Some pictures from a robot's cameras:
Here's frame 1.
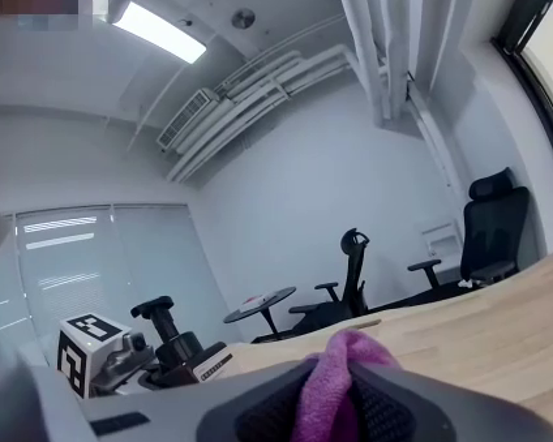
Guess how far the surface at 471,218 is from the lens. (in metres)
About 0.89 m from the camera.
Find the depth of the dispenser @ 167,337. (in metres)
0.19 m from the camera.
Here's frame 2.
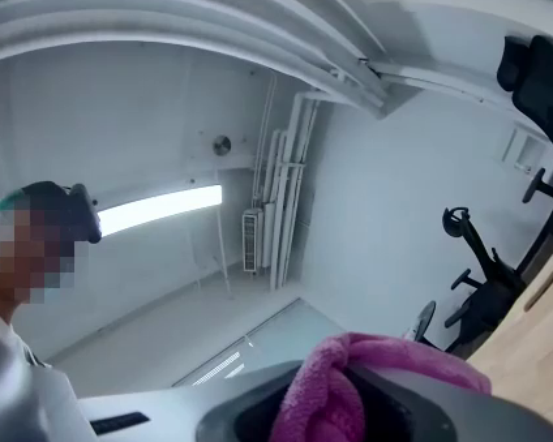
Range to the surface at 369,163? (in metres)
I'd estimate 1.95 m.
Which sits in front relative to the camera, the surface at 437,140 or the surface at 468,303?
The surface at 468,303 is nearer the lens.
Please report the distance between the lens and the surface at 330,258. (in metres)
The depth is 2.56 m.
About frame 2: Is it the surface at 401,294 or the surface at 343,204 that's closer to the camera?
The surface at 401,294 is the nearer one.
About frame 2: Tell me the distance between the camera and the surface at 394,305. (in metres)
Depth: 1.87 m.
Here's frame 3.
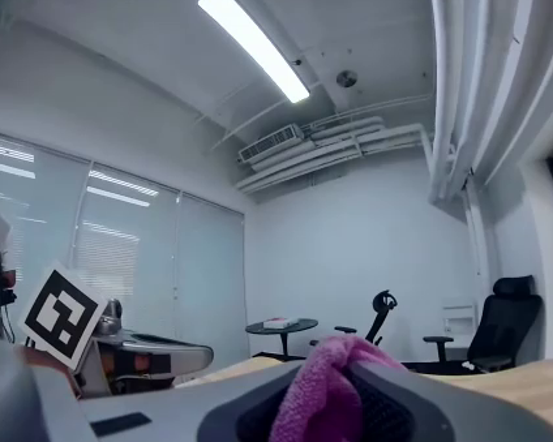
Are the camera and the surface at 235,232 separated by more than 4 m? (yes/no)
no
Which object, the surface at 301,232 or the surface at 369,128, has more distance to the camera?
Probably the surface at 301,232.
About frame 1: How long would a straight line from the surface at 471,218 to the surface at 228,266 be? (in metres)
It's about 2.75 m.
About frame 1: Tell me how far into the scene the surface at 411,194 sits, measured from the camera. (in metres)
1.64 m, roughly.
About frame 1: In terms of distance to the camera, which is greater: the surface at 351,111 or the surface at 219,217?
The surface at 219,217 is further away.
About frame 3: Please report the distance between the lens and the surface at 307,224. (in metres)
It's about 2.73 m away.
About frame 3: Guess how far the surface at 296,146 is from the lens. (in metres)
Looks like 2.50 m.
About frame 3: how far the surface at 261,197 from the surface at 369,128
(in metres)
That's roughly 2.00 m.
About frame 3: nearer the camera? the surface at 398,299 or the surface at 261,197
The surface at 398,299 is closer to the camera.
